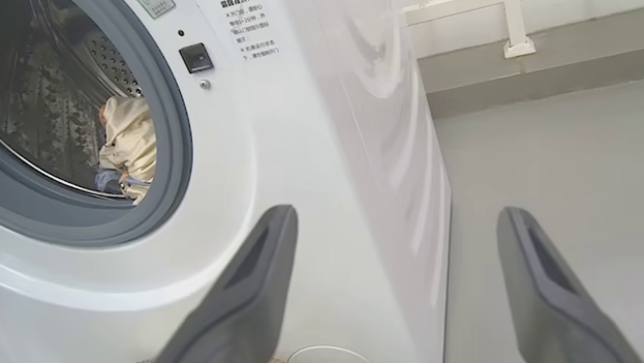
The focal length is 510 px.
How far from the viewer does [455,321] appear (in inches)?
27.44

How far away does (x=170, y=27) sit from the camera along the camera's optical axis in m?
0.42

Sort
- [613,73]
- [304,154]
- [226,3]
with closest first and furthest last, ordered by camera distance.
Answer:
[226,3]
[304,154]
[613,73]

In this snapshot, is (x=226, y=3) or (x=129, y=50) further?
(x=129, y=50)

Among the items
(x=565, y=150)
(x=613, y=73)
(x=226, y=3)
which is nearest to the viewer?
(x=226, y=3)

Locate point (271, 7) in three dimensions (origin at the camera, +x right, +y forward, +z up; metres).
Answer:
(-0.036, 0.367, 0.124)

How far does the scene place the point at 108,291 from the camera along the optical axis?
2.032 feet

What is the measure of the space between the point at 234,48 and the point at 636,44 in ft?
3.37

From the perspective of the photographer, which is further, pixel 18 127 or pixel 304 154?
pixel 18 127

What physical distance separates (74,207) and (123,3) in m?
0.29

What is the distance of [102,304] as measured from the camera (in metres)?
0.62

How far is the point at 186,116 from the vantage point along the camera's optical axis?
0.46 metres

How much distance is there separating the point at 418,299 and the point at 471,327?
16.6cm

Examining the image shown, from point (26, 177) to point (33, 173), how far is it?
1.1cm

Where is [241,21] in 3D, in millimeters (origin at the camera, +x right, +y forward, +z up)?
(-59, 378, 117)

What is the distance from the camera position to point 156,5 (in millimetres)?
409

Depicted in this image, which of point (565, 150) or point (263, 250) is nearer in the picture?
point (263, 250)

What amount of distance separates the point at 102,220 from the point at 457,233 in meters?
0.54

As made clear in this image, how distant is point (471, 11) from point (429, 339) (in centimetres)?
96.0

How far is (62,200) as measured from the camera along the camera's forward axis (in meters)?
0.63

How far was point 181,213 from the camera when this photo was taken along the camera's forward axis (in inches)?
20.88

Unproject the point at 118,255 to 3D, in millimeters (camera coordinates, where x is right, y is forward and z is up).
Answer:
(-224, 587, -82)

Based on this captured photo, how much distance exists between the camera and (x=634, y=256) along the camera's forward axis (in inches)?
26.34
